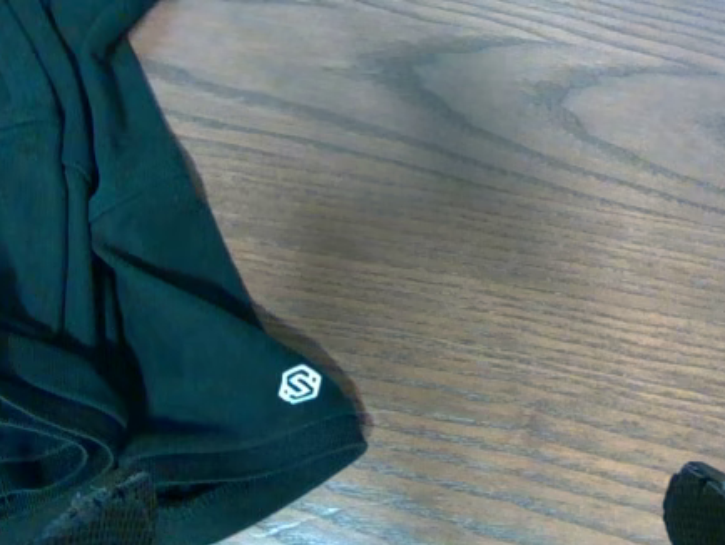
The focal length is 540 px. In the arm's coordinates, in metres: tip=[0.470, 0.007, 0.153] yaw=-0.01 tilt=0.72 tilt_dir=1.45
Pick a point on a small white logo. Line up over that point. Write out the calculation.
Small white logo: pixel (299, 388)
Going straight down, the gripper lands at: (374, 465)
Gap right in the picture ≈ -0.034 m
Gap up in the picture ≈ 0.032 m
Picture right, in the arm's axes = (cos(yaw), sin(yaw)) = (cos(-0.01), sin(-0.01)) = (1.000, -0.010)
Picture up, in the arm's axes = (-sin(yaw), cos(yaw)) = (0.010, 1.000)
Move = gap right * picture right + gap up * picture up = -0.034 * (1.000, -0.010) + 0.032 * (0.010, 1.000) = (-0.034, 0.032) m
Target = tip + move = (0.470, 0.007) + (-0.034, 0.032) = (0.436, 0.039) m
Distance to move = sqrt((-0.034)^2 + 0.032^2) = 0.047 m
Lined up to begin with (within 0.02 m)? 0.047 >= 0.02, so no
